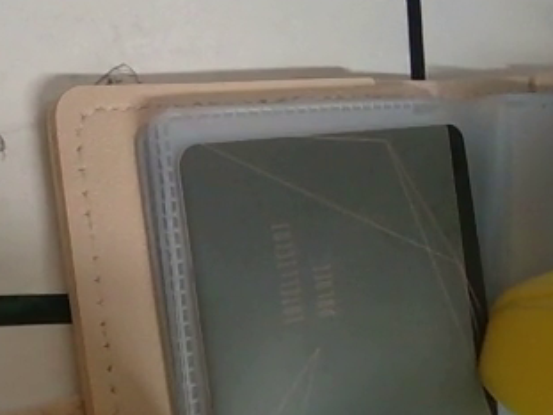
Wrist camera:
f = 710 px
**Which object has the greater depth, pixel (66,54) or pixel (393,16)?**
Pixel (393,16) is deeper.

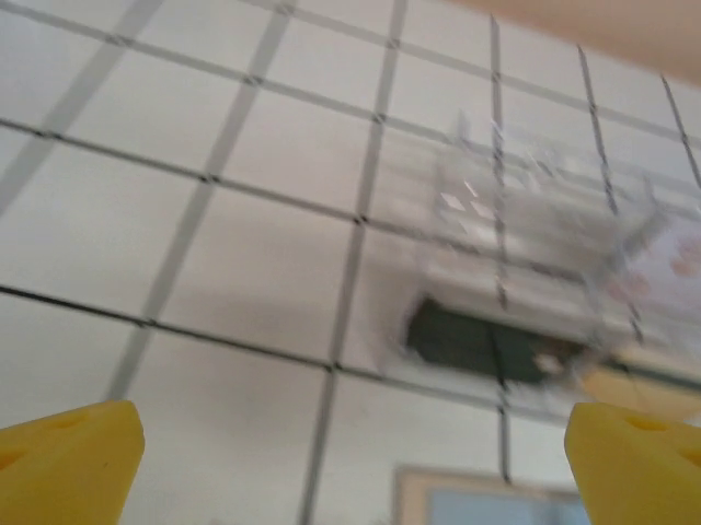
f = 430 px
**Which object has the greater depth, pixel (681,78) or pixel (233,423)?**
Pixel (681,78) is deeper.

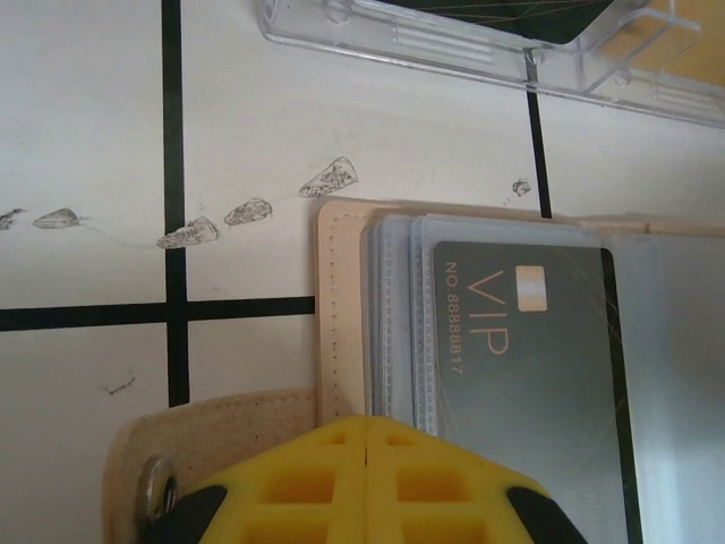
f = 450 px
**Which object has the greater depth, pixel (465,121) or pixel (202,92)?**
Pixel (465,121) is deeper.

